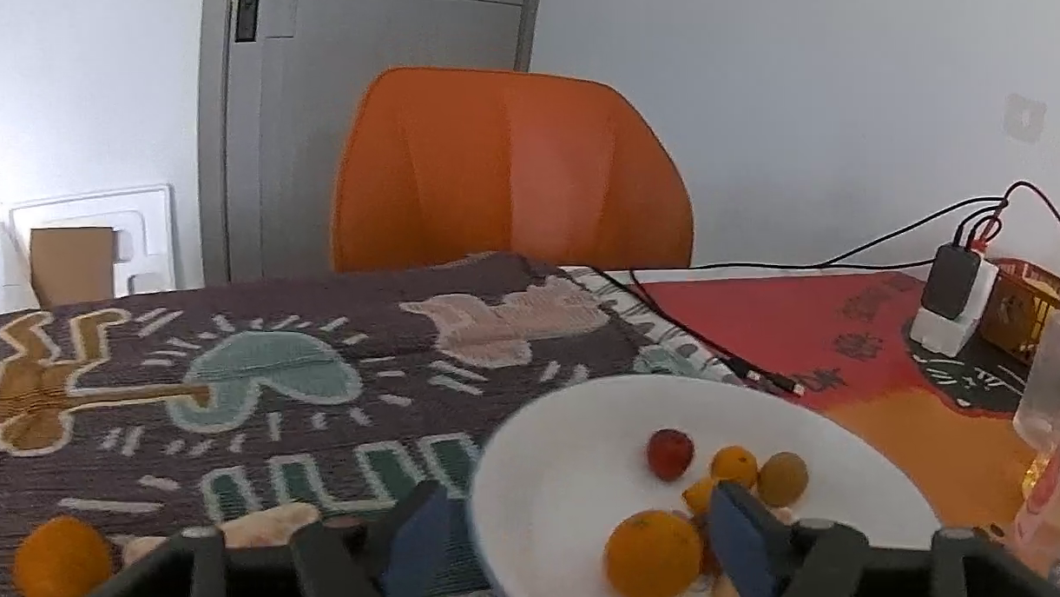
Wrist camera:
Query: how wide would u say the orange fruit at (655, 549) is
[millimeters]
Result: around 38 millimeters
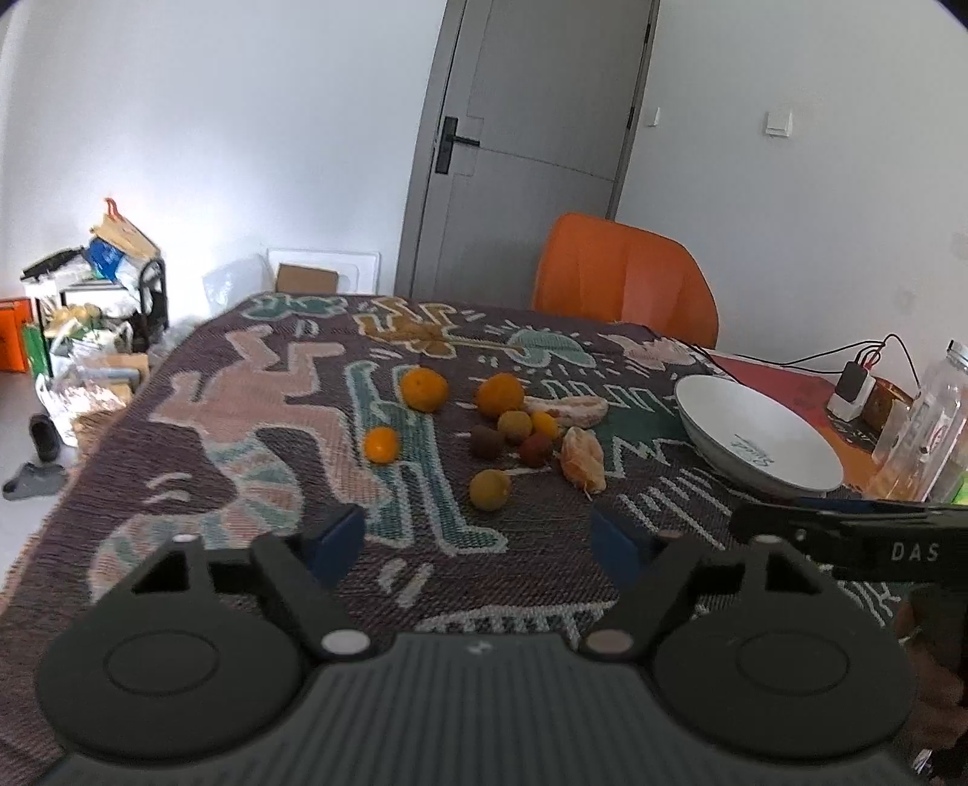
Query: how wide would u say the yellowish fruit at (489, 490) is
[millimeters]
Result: around 25 millimeters
